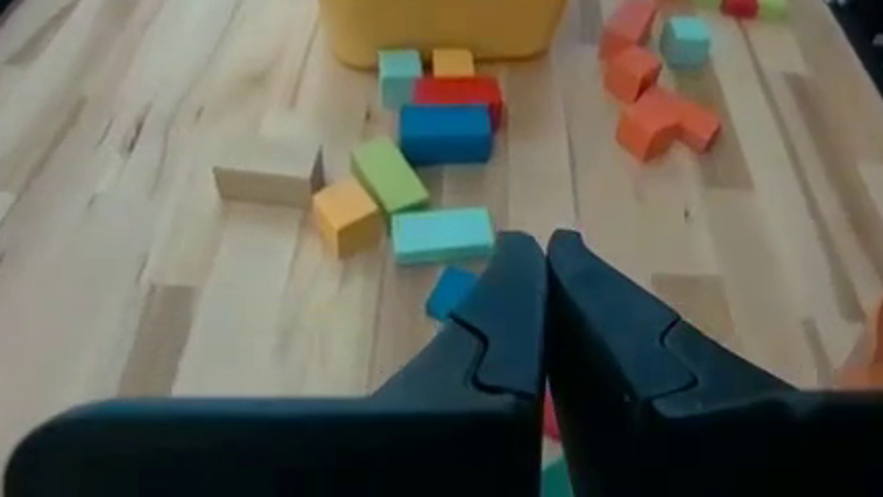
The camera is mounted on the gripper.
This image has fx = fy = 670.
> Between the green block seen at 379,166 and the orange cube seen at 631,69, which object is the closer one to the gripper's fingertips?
green block
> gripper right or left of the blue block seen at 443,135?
right
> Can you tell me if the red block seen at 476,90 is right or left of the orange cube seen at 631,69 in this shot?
left
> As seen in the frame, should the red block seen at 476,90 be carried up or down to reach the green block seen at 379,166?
down
